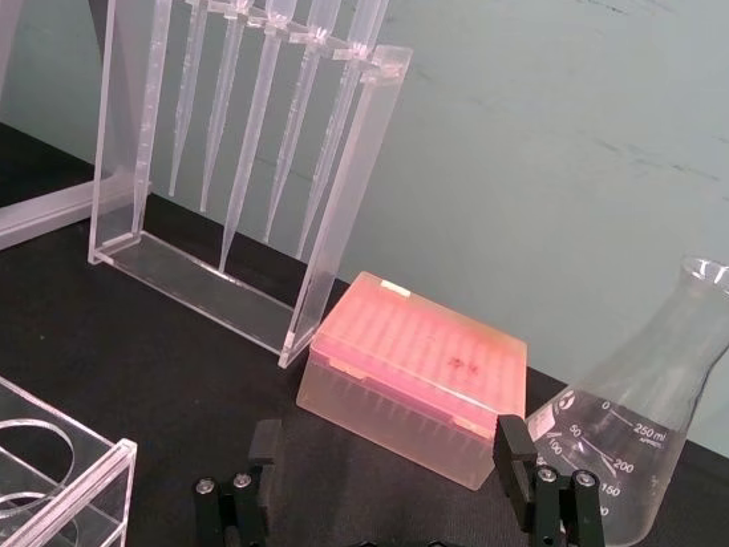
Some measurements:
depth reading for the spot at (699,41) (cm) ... 55.4
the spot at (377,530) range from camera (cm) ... 25.9
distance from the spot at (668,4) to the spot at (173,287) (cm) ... 56.5
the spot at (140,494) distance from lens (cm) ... 23.3
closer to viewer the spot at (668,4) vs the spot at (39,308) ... spot at (39,308)
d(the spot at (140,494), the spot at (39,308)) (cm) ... 14.1
